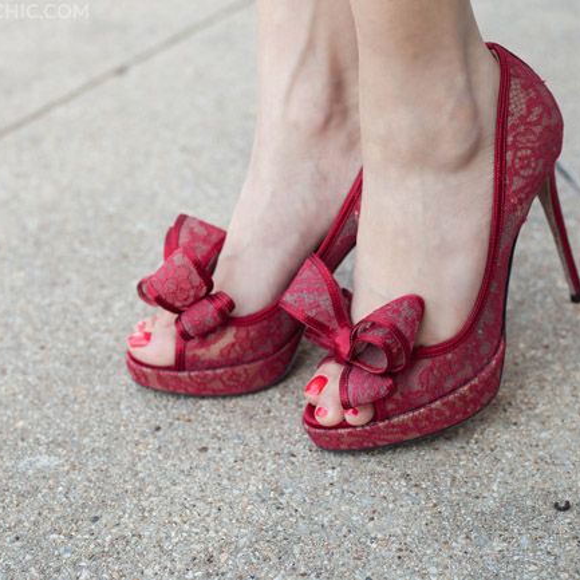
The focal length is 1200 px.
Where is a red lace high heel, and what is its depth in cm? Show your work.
Position in the image: (397, 322)
Edge pixels: (344, 446), (557, 109)
Apparent size = √((557 - 344)² + (446 - 109)²) = 399 px
Real size ≈ 23.4 cm
Depth = focal length × real size / apparent size = 1200 × 23.4 / 399 = 70.4 cm
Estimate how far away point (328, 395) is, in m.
0.706
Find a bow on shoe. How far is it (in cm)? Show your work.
Position in the image: (355, 340)
Edge pixels: (296, 276), (399, 371)
Apparent size = √((399 - 296)² + (371 - 276)²) = 140 px
Real size ≈ 8.1 cm
Depth = focal length × real size / apparent size = 1200 × 8.1 / 140 = 69.4 cm
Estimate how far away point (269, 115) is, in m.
0.766
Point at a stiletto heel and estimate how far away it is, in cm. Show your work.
Position in the image: (560, 236)
Edge pixels: (549, 174), (577, 303)
Apparent size = √((577 - 549)² + (303 - 174)²) = 132 px
Real size ≈ 8.4 cm
Depth = focal length × real size / apparent size = 1200 × 8.4 / 132 = 76.4 cm
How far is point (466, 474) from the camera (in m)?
0.703
